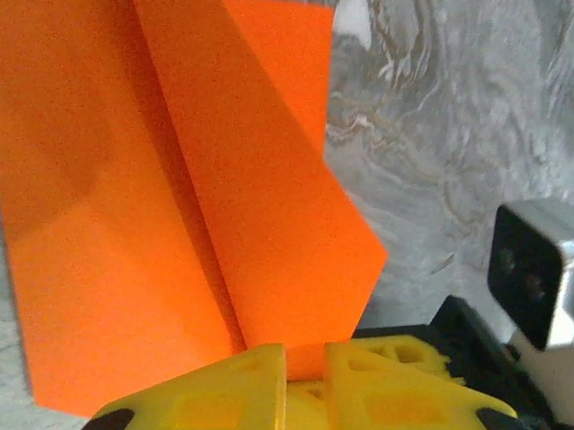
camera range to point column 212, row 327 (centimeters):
13.7
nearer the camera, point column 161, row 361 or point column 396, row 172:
point column 161, row 361
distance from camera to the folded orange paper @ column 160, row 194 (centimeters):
11.6
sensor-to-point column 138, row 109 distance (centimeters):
10.7
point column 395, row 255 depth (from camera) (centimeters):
20.6
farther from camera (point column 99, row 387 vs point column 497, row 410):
point column 99, row 387
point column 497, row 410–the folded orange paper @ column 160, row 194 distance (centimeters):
9.1
